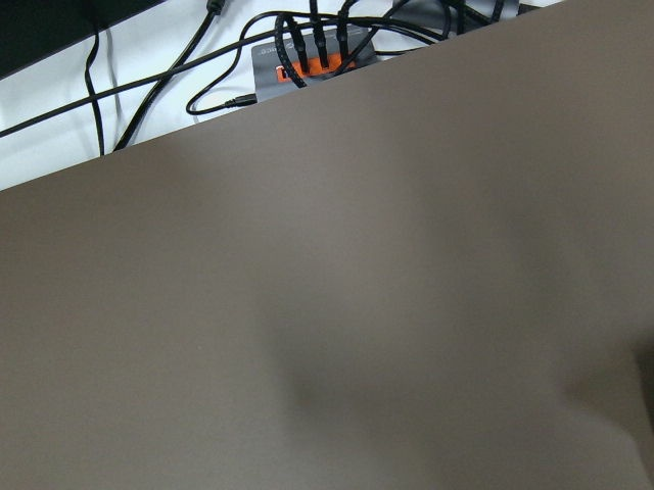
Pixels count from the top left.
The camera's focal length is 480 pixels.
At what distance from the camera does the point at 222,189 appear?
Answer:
roughly 0.292 metres
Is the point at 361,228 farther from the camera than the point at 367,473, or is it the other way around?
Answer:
the point at 361,228
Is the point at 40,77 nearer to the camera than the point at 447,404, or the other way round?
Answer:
the point at 447,404
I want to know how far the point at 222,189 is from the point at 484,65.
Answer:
roughly 0.181 metres
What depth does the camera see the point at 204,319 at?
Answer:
roughly 0.266 metres
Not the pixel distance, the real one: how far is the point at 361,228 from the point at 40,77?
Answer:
roughly 0.351 metres
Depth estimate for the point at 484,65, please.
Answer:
roughly 0.298 metres
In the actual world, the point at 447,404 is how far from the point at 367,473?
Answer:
roughly 0.051 metres
